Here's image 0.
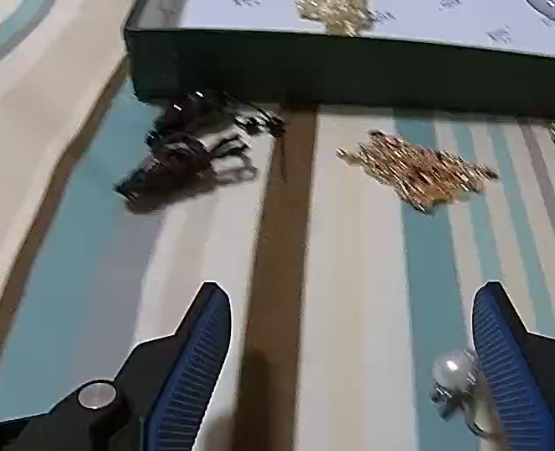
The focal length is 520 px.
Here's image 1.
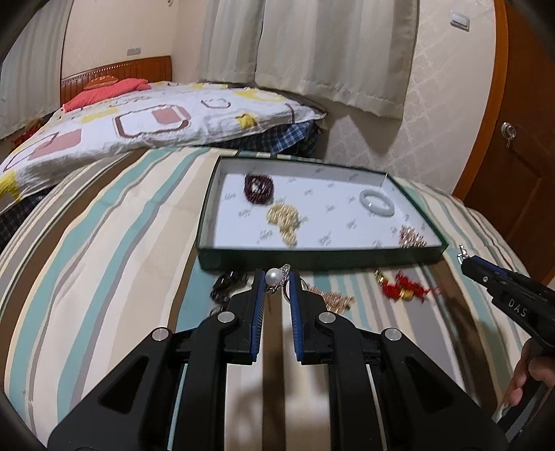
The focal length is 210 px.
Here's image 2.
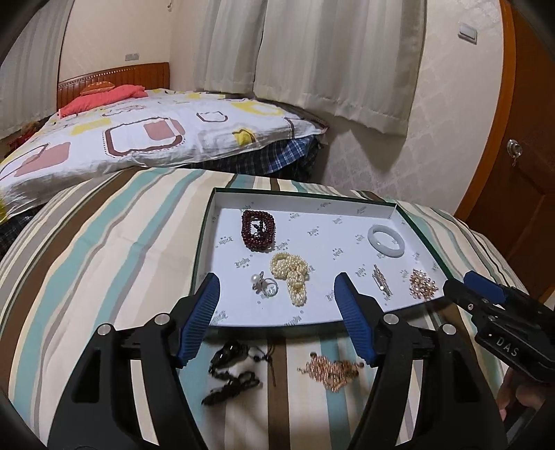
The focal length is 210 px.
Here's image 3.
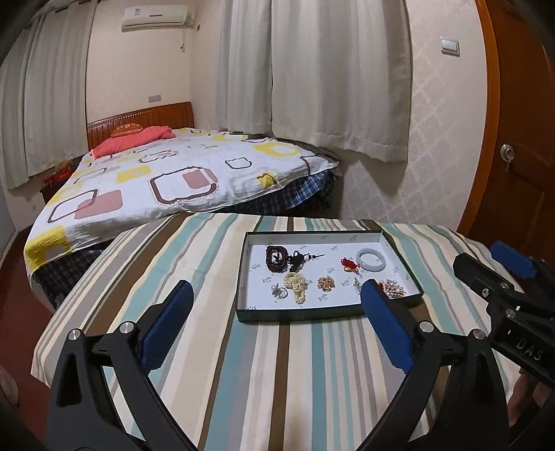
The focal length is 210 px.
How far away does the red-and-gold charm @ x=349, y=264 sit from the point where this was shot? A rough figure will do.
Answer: 42 cm.
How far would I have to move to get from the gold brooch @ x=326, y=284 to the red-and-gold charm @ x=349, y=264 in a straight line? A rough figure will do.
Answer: 8 cm.
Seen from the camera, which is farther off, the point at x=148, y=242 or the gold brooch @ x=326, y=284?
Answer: The point at x=148, y=242.
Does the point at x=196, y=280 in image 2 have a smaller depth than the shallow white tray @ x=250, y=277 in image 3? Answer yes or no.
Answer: Yes.
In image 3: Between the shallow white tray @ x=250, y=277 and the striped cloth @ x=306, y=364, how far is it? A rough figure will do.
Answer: 20 cm.
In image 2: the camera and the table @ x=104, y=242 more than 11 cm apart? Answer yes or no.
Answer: Yes.
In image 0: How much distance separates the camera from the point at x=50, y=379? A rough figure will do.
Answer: 14 cm.
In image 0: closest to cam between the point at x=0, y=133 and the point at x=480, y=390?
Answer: The point at x=480, y=390.
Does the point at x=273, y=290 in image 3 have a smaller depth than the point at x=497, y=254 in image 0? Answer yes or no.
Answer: No.
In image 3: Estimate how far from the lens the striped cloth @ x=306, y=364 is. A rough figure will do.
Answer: 25 cm.
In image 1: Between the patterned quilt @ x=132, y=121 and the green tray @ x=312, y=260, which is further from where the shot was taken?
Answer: The patterned quilt.
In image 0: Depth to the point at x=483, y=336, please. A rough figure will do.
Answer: 11 cm.
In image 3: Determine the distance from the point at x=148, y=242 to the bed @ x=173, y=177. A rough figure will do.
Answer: 37 cm.
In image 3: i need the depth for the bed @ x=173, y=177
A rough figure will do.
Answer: 76 cm.
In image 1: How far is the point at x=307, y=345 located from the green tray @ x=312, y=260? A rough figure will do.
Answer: 14 cm.
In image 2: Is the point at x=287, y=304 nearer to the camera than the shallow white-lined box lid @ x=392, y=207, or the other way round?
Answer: The point at x=287, y=304.
